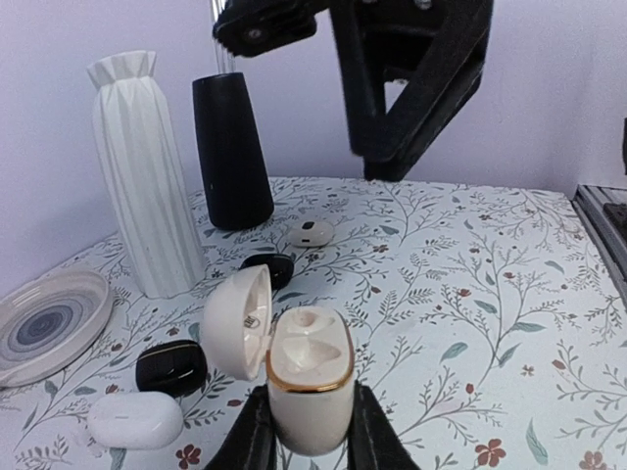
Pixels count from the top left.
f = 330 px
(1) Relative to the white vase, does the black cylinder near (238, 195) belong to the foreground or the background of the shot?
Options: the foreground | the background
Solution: the background
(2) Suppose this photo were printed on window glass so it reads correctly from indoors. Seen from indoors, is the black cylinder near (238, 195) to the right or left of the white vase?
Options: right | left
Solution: right
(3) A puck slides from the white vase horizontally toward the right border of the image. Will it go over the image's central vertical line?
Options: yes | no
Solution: yes
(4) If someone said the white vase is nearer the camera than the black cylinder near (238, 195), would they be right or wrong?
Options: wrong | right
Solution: right
